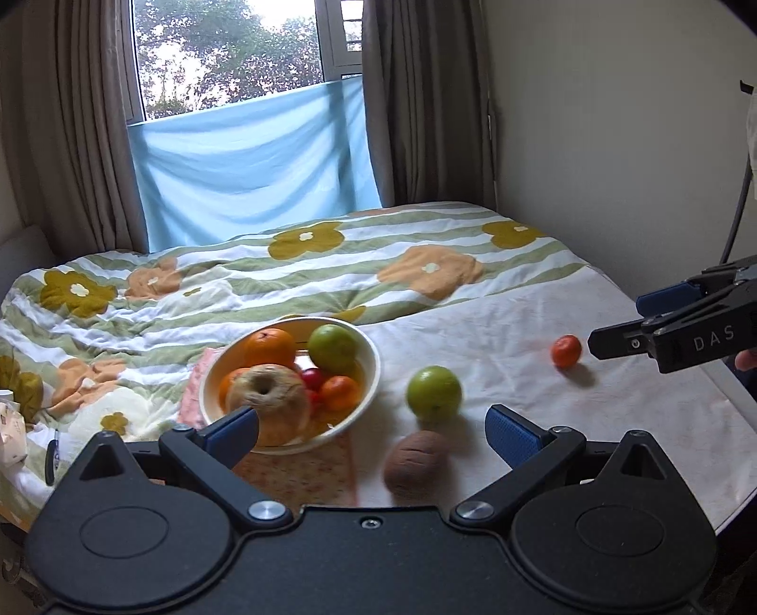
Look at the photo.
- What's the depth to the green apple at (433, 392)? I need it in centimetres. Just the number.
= 30.9
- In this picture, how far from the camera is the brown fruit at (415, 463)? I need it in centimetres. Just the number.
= 25.9
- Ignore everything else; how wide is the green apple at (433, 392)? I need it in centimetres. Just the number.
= 5.1
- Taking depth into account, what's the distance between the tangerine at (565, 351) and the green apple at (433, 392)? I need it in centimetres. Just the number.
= 17.2
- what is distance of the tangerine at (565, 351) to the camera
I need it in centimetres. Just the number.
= 35.4
